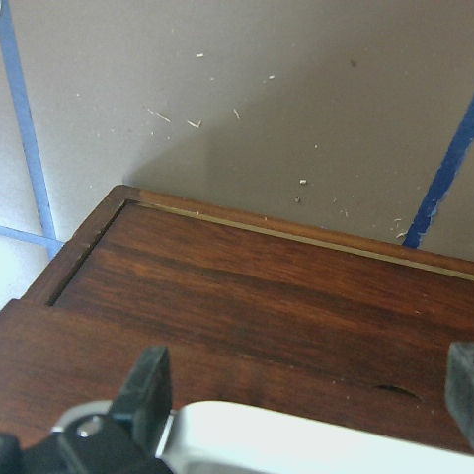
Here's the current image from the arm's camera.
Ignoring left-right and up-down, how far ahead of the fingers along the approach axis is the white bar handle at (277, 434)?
11 millimetres.
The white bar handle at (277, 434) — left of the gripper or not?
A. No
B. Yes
B
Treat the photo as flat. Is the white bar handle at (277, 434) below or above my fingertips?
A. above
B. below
B
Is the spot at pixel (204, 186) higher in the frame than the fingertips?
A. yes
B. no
A
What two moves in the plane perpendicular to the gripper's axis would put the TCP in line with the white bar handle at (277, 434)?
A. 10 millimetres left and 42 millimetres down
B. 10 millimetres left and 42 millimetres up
A
